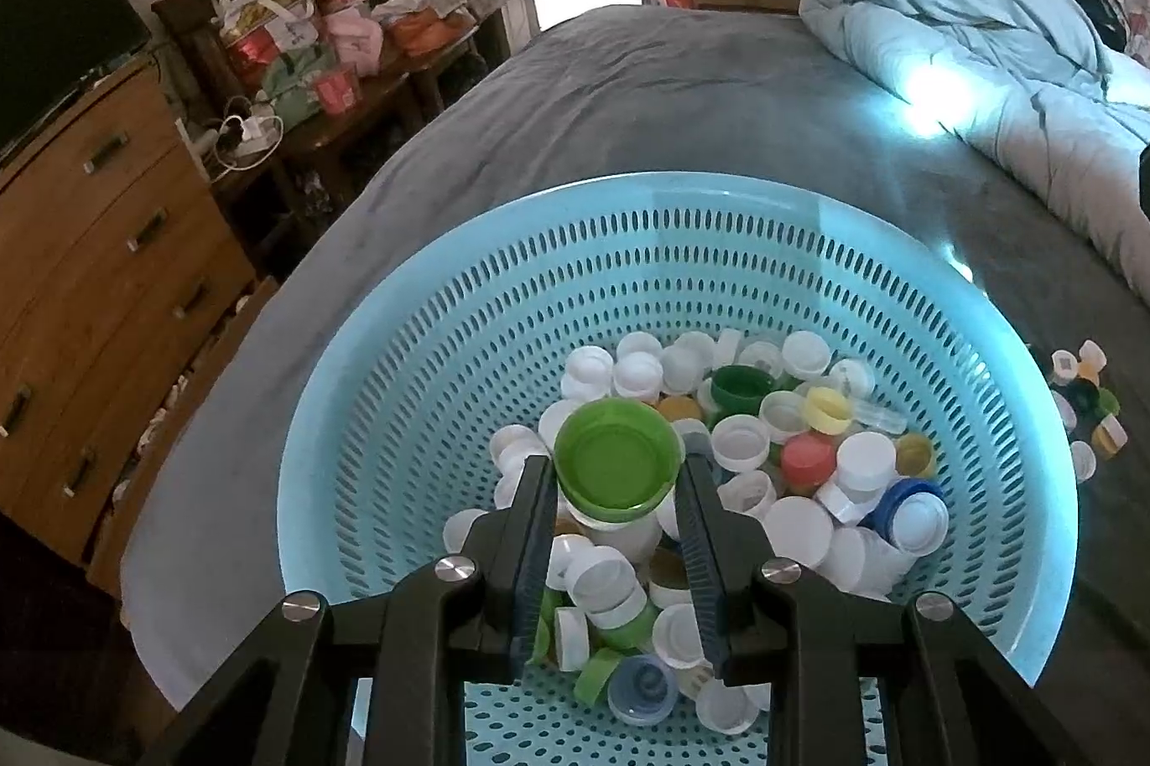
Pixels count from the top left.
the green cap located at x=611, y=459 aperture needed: 2.9 cm.
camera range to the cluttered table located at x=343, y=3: 112.9 cm.
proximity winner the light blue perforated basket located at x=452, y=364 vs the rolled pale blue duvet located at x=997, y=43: The light blue perforated basket.
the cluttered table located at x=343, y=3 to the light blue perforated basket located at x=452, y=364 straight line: 148.3 cm.
